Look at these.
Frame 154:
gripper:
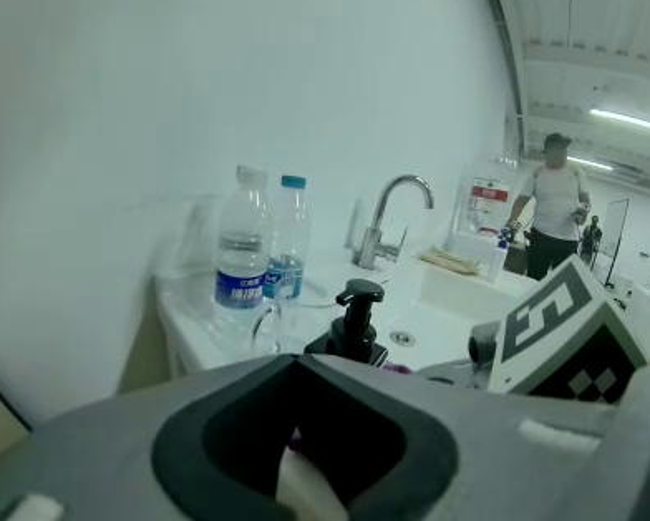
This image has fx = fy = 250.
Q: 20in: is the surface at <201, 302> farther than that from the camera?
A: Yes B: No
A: B
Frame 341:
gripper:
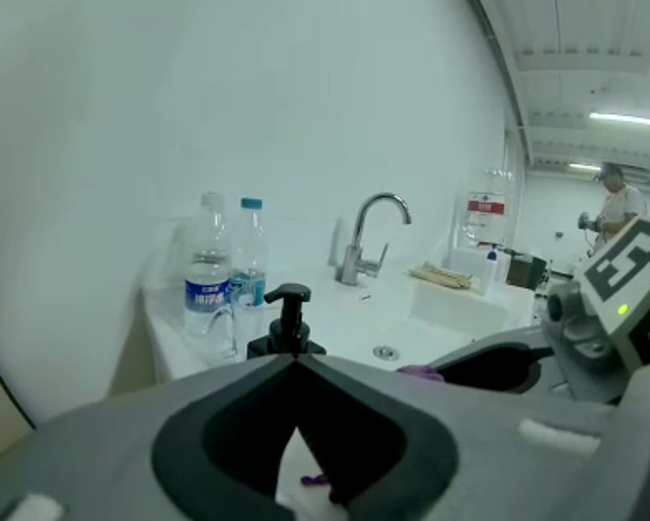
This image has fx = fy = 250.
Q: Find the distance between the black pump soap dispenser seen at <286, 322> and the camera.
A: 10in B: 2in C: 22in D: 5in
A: A
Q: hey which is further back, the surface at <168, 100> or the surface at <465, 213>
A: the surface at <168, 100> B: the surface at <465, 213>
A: B
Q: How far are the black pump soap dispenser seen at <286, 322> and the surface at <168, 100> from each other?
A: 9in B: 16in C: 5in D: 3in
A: B
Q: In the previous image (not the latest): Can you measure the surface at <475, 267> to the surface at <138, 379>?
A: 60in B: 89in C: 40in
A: C
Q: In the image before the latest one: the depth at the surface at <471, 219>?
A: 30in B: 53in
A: B
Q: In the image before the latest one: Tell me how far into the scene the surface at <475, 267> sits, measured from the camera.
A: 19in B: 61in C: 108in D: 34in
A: D
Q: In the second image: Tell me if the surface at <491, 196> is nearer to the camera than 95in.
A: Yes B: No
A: A
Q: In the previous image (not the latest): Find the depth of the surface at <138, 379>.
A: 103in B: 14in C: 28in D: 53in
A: B
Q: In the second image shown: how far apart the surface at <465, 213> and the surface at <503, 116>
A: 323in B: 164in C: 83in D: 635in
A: C
